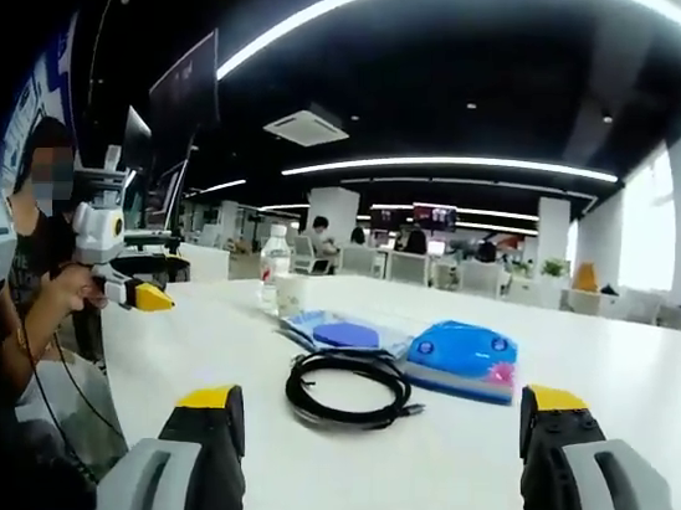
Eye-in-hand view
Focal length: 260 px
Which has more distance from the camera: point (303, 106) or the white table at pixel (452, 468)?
point (303, 106)
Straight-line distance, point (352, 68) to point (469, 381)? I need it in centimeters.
302
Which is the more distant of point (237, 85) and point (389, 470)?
point (237, 85)
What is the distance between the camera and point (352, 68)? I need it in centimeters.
234
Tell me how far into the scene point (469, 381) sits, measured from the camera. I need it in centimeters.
24
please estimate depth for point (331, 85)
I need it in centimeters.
265
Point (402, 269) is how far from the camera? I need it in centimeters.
277
